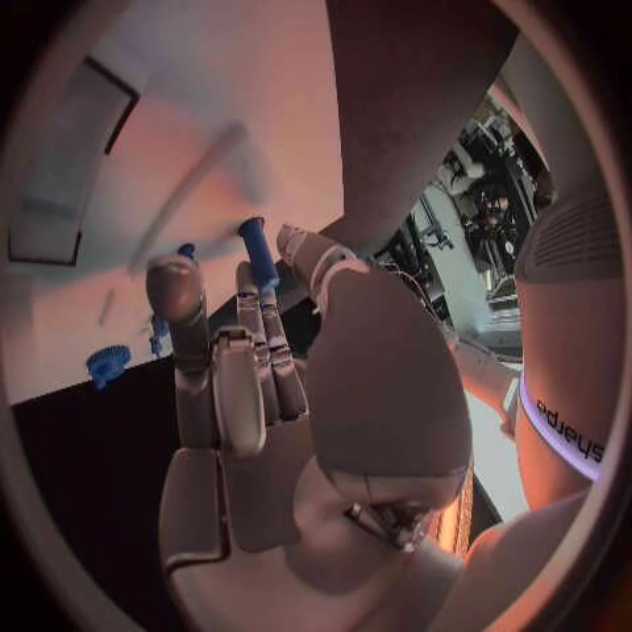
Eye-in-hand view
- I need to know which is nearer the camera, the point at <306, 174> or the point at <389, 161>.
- the point at <306, 174>
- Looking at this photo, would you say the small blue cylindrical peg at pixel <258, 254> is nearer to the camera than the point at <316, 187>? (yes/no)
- yes
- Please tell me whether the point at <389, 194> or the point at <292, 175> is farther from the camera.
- the point at <389, 194>
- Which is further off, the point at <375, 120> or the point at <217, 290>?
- the point at <217, 290>
